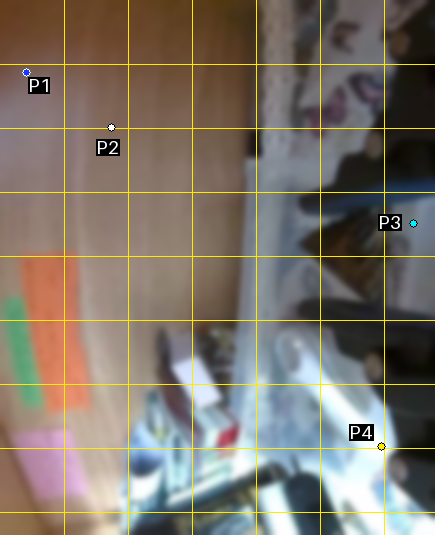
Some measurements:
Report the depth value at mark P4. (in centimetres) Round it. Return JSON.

{"value_cm": 24}

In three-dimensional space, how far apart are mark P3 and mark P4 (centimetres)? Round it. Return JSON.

{"value_cm": 19}

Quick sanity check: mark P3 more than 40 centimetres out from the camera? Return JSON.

{"value": false}

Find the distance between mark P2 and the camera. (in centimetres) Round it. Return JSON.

{"value_cm": 33}

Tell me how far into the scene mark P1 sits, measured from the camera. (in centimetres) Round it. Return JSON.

{"value_cm": 26}

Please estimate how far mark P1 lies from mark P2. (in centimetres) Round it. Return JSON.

{"value_cm": 11}

